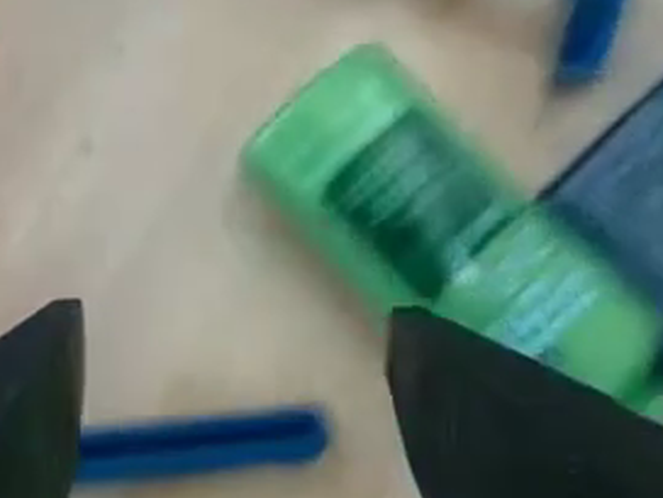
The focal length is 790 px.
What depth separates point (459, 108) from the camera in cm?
19.0

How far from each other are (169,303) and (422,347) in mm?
81

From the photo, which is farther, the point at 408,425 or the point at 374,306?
the point at 374,306

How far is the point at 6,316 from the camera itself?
0.524 ft

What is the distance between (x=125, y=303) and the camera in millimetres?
165

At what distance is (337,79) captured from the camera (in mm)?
160

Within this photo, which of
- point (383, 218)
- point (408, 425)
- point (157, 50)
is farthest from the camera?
point (157, 50)

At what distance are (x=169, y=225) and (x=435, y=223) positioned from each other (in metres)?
0.06

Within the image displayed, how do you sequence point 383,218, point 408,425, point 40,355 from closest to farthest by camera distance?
1. point 40,355
2. point 408,425
3. point 383,218

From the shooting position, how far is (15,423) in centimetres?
7.1

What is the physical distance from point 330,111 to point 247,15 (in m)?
0.05

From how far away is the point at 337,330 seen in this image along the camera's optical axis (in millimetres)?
173

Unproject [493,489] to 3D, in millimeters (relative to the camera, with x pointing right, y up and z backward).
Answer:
(15, -24, -85)

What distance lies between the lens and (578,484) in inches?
2.84

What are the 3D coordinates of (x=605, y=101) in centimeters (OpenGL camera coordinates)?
(6.2, 3.4, -19.7)

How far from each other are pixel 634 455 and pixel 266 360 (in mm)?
103

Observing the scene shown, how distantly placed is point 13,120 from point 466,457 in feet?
0.42

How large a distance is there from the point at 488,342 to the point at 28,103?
0.12 metres

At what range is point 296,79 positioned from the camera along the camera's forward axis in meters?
0.18

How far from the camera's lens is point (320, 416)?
0.16 m

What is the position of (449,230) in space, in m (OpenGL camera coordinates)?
(0.021, 0.004, -0.153)

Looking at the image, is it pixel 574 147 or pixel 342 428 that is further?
pixel 574 147

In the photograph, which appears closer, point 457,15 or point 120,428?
point 120,428
